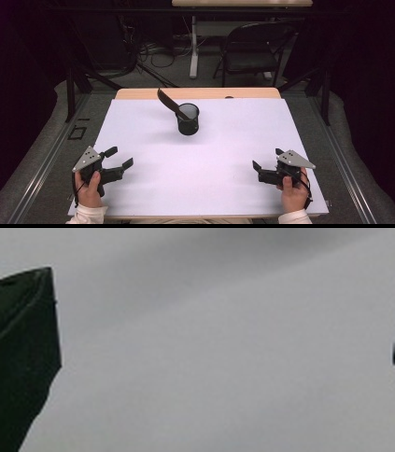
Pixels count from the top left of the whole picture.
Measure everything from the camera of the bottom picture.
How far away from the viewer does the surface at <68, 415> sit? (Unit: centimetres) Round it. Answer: Somewhere near 20 centimetres.
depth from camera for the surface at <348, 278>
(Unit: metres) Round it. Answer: Depth: 0.29 metres.
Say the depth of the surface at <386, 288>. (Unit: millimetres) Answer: About 291 millimetres from the camera.
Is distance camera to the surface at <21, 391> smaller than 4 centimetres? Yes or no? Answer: no
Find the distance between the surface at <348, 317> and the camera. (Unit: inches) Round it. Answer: Its depth is about 10 inches.
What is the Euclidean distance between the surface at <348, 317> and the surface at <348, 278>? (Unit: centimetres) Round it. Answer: Best guess: 4 centimetres.
